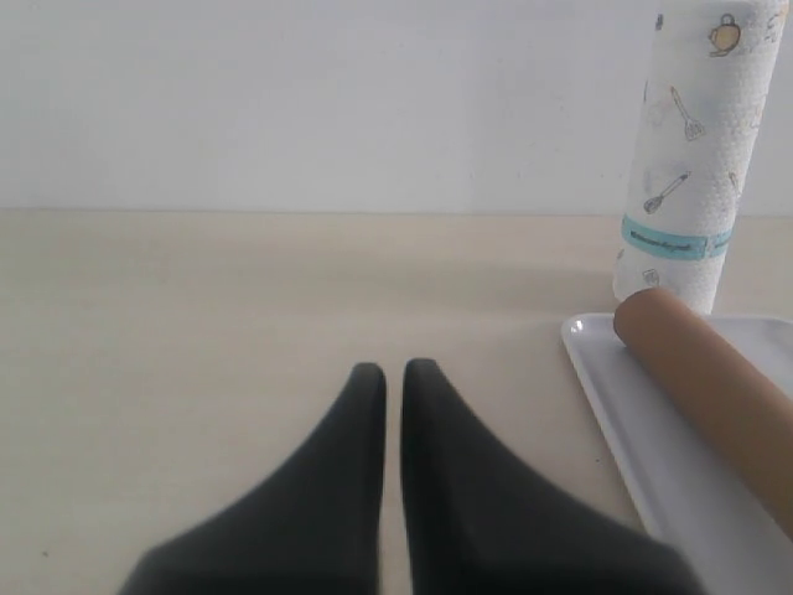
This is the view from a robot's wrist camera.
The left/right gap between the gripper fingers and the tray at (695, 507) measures 6.4 inches right.
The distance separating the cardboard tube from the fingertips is 12.2 inches.
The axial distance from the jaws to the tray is 6.7 inches.
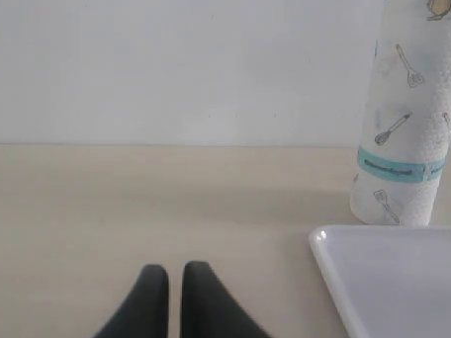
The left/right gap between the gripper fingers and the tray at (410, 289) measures 7.9 inches right.
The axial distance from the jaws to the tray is 10.4 inches.
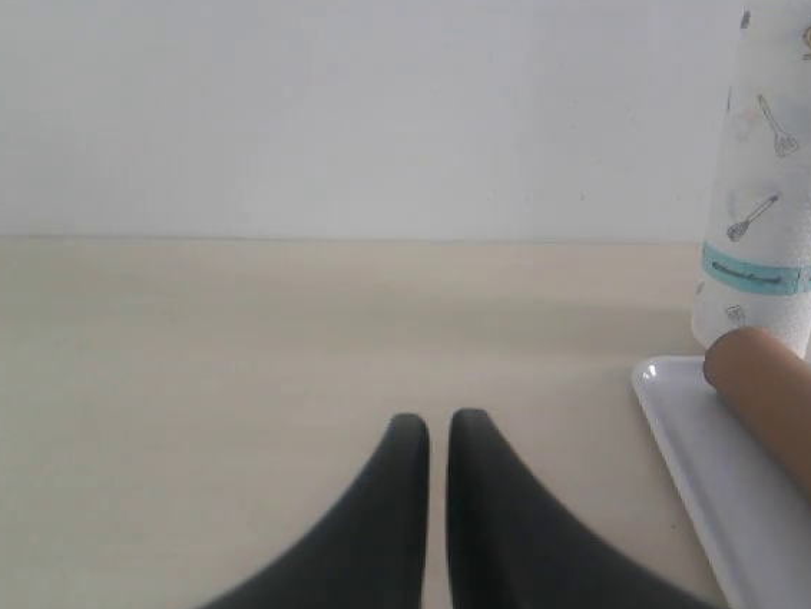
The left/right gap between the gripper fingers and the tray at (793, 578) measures 6.6 inches right.
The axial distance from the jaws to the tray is 6.8 inches.
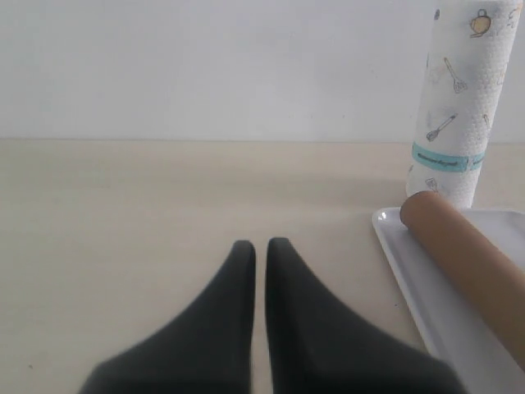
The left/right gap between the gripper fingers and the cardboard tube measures 7.5 inches right.
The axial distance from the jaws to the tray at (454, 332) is 6.9 inches.
